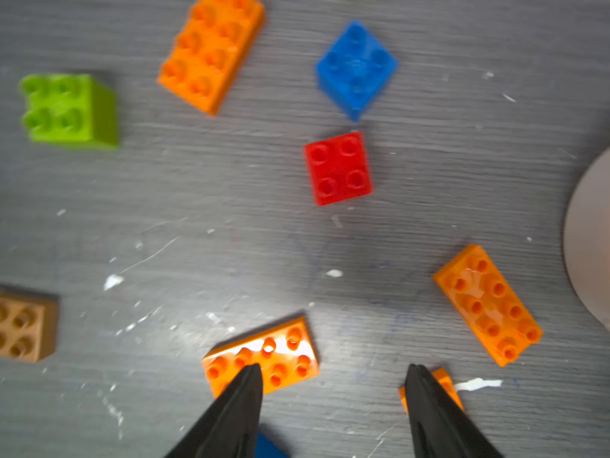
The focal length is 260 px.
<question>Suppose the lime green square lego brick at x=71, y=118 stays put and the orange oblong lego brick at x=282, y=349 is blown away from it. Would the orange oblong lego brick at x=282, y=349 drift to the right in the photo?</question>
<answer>Yes</answer>
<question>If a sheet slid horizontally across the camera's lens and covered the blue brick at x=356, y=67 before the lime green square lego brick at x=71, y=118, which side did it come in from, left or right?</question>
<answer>Right</answer>
